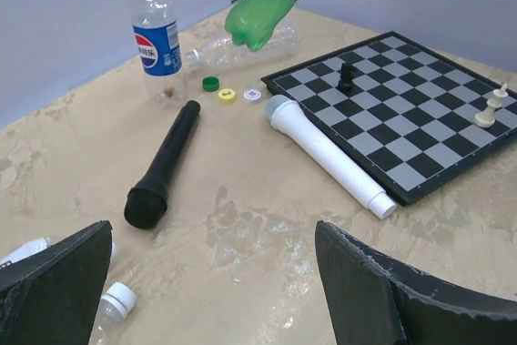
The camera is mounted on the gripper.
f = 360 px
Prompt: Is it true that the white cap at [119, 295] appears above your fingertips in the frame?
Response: No.

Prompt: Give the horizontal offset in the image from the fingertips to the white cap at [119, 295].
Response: 0.099 metres left or so.

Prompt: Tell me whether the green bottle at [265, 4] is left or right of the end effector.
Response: My answer: right.

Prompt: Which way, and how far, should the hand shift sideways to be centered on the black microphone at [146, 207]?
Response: 0.088 metres left to line up with the black microphone at [146, 207].

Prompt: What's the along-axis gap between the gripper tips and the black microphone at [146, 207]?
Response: Roughly 0.158 metres.

